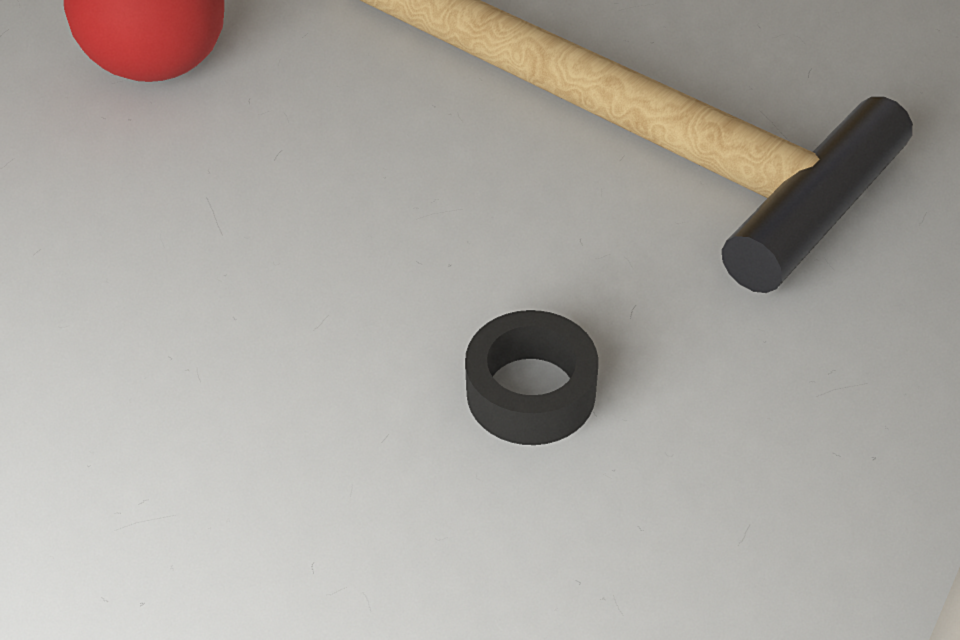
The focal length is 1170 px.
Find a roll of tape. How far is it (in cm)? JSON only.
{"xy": [538, 344], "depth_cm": 43.5}
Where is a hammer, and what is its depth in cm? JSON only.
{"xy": [690, 132], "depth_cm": 49.6}
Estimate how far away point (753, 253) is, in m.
0.449
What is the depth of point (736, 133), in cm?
48.8
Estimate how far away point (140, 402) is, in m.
0.432
